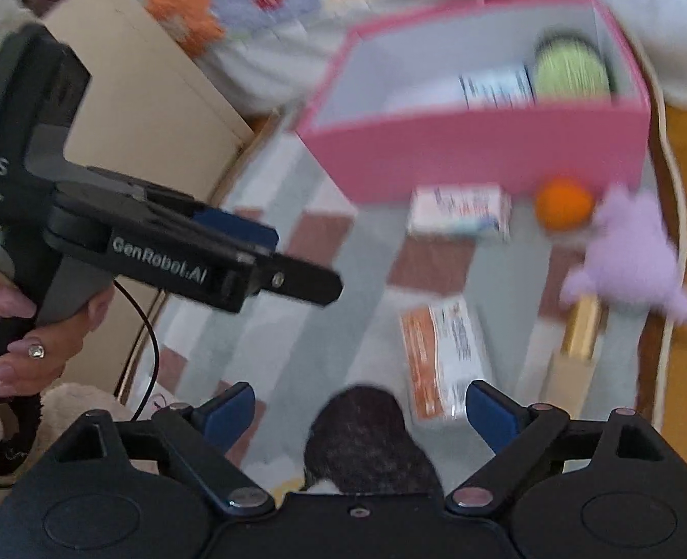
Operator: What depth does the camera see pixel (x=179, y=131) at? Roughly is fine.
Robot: 48 cm.
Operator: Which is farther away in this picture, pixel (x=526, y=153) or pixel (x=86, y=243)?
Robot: Pixel (x=526, y=153).
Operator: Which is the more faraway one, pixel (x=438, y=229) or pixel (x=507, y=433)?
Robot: Pixel (x=438, y=229).
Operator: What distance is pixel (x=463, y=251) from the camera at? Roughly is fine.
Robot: 31 cm.
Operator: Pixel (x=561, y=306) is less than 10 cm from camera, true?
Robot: Nope.
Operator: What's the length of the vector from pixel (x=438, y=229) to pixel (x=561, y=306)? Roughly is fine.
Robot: 12 cm.
